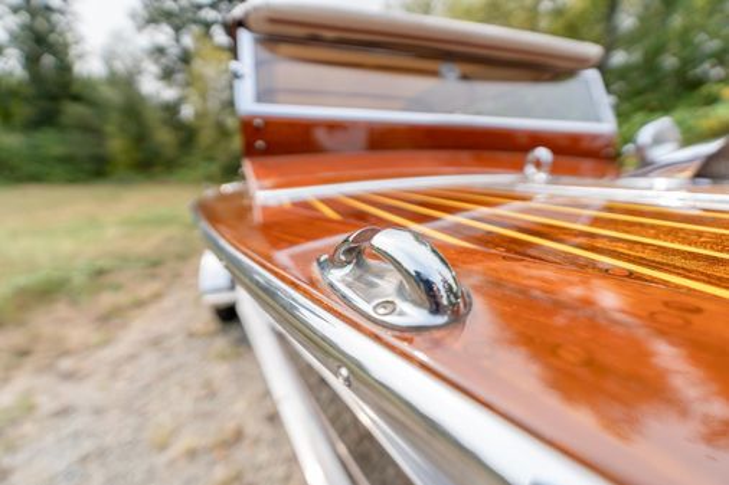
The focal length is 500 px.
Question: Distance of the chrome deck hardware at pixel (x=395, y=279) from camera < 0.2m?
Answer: nope

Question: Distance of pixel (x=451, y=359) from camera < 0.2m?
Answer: nope

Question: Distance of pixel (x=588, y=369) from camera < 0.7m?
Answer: yep

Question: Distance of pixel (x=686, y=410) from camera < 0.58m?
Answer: yep

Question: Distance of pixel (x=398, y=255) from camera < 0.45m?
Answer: yep

